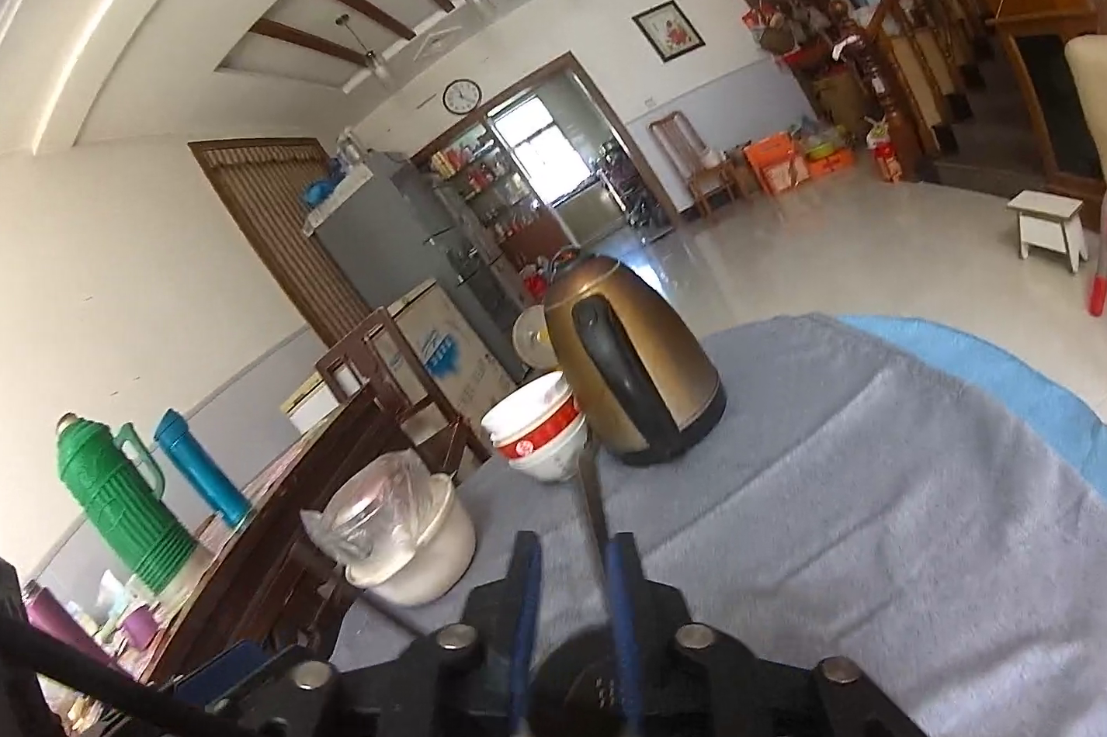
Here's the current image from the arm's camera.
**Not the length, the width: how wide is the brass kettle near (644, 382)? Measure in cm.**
13.6cm

